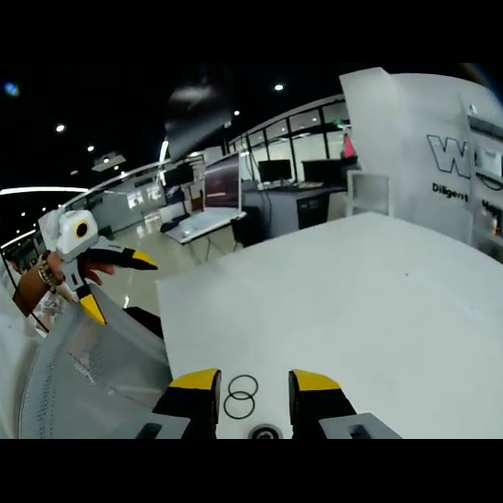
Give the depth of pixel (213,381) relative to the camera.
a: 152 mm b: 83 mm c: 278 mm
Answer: b
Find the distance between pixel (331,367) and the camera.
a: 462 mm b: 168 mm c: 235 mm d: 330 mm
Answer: c
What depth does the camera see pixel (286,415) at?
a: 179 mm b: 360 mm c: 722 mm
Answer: a
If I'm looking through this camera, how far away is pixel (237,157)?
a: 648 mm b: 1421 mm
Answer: a
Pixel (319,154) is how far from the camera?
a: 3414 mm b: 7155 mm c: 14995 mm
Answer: a
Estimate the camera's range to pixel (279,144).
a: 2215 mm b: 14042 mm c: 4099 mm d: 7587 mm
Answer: c
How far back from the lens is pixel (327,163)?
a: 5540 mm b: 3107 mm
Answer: b
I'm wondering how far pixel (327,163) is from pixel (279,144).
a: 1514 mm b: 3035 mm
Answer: a
